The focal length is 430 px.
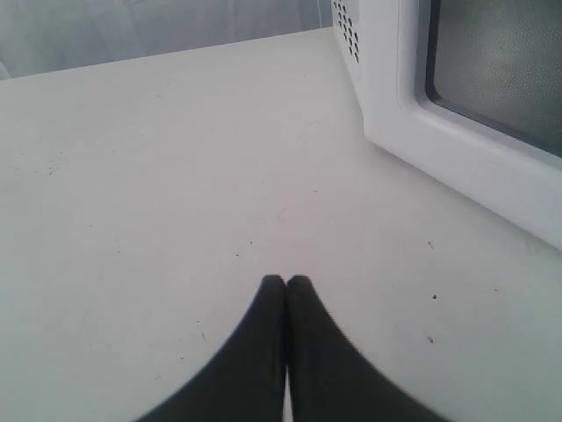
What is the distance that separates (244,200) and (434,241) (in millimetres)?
168

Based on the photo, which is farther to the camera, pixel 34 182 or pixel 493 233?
pixel 34 182

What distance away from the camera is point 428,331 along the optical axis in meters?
0.270

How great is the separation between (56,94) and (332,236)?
53.5 centimetres

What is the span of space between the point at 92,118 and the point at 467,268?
50.0cm

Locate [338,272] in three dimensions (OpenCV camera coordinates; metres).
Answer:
(0.043, 0.060, 0.317)

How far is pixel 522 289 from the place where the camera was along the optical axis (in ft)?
0.941

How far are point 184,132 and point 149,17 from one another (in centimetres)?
40.0

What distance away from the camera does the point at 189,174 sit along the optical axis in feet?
1.474

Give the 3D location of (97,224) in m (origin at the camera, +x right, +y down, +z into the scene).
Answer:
(-0.169, 0.031, 0.405)

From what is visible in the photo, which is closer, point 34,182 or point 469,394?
point 469,394

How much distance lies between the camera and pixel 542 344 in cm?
25.5

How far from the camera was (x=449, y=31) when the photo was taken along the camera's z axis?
0.290 meters

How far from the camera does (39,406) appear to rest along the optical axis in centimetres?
26.3

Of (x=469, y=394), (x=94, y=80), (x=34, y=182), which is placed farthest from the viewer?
(x=94, y=80)

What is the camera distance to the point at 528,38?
25.1 centimetres

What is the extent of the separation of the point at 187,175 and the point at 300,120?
14.6 cm

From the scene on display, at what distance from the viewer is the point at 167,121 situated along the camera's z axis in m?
0.549

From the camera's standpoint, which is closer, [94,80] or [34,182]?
[34,182]

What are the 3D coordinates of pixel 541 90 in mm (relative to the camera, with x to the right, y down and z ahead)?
(156, -60, 260)

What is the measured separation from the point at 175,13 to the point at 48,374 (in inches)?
27.22

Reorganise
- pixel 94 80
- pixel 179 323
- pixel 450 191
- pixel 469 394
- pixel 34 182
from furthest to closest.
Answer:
1. pixel 94 80
2. pixel 34 182
3. pixel 450 191
4. pixel 179 323
5. pixel 469 394

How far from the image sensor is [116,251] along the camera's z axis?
36.8 cm
